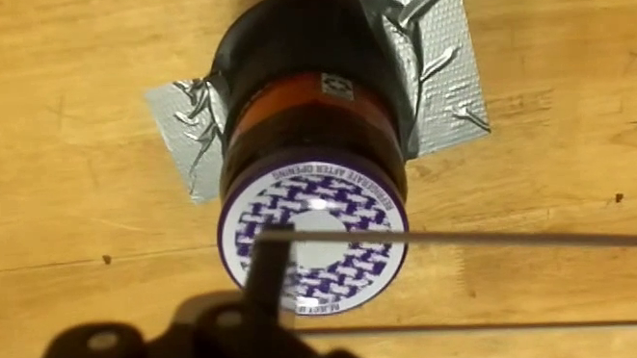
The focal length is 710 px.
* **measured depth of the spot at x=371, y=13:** 33.2 cm.
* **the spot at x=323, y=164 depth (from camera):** 22.1 cm.
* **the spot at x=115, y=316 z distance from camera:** 43.2 cm.
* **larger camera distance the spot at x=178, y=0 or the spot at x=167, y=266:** The spot at x=167, y=266.
